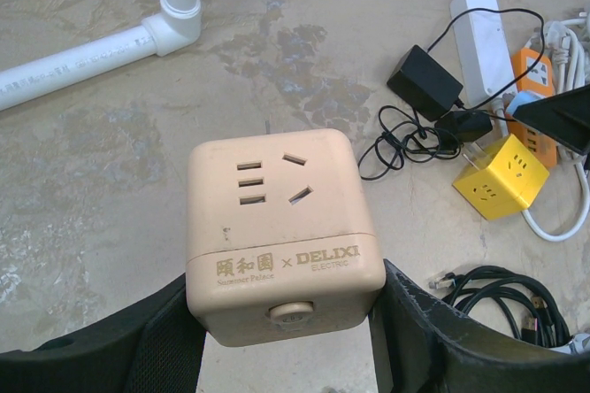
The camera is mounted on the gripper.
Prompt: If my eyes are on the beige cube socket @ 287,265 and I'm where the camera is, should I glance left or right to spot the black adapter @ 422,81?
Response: right

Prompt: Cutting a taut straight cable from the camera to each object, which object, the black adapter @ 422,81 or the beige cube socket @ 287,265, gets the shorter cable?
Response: the beige cube socket

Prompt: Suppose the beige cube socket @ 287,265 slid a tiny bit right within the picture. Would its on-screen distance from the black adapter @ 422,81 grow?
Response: no

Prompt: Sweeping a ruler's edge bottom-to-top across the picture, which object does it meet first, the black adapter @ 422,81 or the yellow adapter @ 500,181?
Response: the yellow adapter

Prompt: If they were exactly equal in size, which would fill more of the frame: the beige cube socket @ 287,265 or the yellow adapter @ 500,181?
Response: the beige cube socket

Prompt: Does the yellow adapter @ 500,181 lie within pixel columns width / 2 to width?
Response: yes

